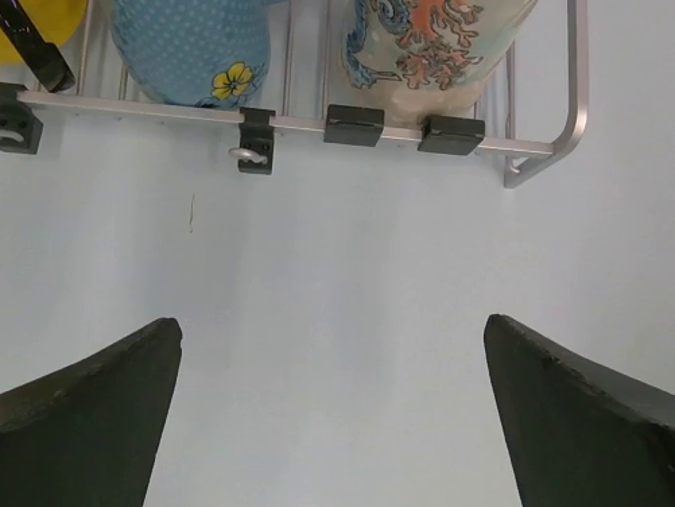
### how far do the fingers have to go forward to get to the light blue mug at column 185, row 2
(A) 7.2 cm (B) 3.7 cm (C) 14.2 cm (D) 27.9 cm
C

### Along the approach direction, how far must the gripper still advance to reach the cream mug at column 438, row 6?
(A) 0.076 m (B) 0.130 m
B

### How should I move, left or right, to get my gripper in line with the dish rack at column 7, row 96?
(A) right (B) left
B

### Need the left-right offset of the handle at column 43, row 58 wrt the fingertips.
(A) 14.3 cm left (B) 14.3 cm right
A

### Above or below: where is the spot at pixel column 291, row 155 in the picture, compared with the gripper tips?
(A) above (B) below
A

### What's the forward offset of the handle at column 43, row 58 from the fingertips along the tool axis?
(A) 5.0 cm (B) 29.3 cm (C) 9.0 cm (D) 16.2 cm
D

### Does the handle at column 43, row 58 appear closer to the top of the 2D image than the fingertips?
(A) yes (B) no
A

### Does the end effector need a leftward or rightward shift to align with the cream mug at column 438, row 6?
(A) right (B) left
A

